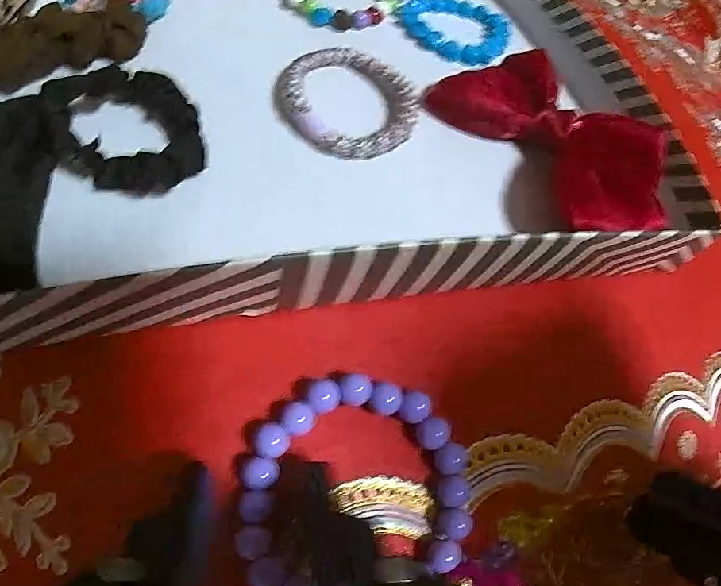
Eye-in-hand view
viewer distance to the black scrunchie at x=133, y=133	0.163 m.
the striped tray at x=179, y=299 compared to the spot at pixel x=370, y=93, nearer	The striped tray at x=179, y=299.
d(the spot at pixel x=577, y=584, the red velvet bow at x=568, y=136)	0.162 m.
measured depth of the spot at pixel x=669, y=332	0.178 m.
the spot at pixel x=475, y=391 range from camera	0.147 m.
